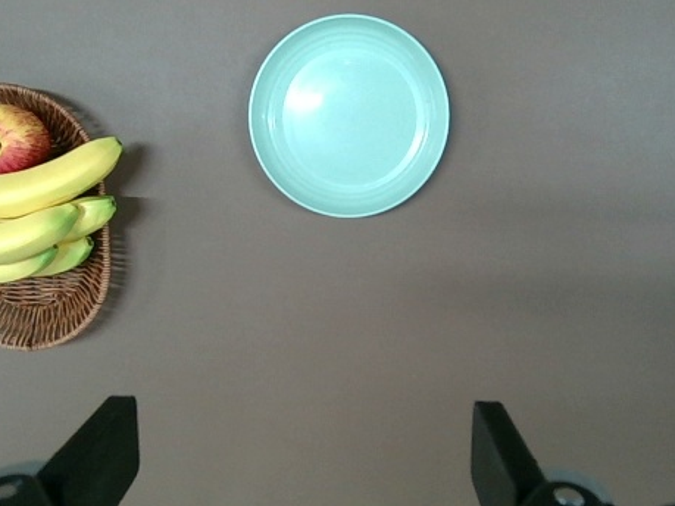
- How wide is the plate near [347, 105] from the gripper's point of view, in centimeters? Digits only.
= 19.7
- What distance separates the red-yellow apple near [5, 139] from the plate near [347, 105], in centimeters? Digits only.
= 32.9
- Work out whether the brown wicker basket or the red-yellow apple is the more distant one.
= brown wicker basket
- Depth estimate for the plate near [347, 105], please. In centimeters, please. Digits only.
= 57.8
